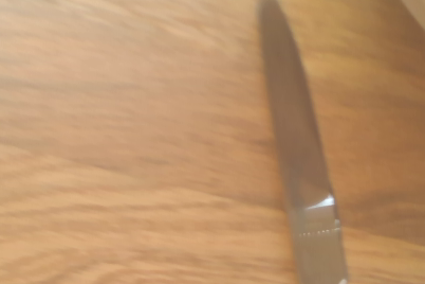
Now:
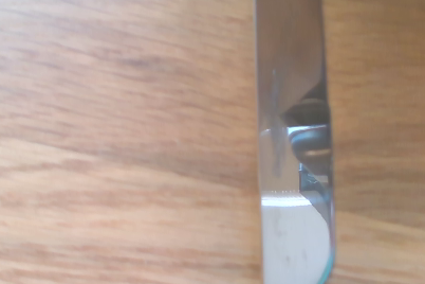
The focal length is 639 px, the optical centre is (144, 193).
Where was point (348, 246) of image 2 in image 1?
[393, 260]
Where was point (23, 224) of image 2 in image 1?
[184, 241]
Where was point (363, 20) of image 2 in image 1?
[403, 118]
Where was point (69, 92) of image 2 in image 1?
[215, 159]
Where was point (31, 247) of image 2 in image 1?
[189, 256]
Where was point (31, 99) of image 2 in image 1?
[191, 162]
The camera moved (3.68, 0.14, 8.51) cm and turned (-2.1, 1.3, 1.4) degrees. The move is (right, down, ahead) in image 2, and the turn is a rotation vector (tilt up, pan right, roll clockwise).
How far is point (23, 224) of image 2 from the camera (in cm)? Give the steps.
Same point in image 1: (184, 241)
Lens distortion: small
With the camera's turn undone = (184, 241) rotated by (2.1, -1.3, -1.4) degrees = (170, 217)
Parallax in x = 170 - 23 = 147 px
Pixels from centre = 170 - 144 = 26 px
Depth = (focal length * move right - pixels from centre * move ahead) / parallax = (639 * 3.68 - 26 * 8.51) / 147 = (2351.52 - 221.26) / 147 = 2130.26 / 147 = 14.5 cm
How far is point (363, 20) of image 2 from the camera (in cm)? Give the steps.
Same point in image 1: (403, 118)
Lens distortion: small
With the camera's turn undone = (403, 118) rotated by (2.1, -1.3, -1.4) degrees = (385, 89)
Parallax in y = 89 - 20 = 69 px
Pixels from centre = 89 - 193 = -104 px
Depth = (focal length * move down - pixels from centre * move ahead) / parallax = (639 * 0.14 - (-104) * 8.51) / 69 = (89.46 - (-885.04)) / 69 = 974.5 / 69 = 14.1 cm
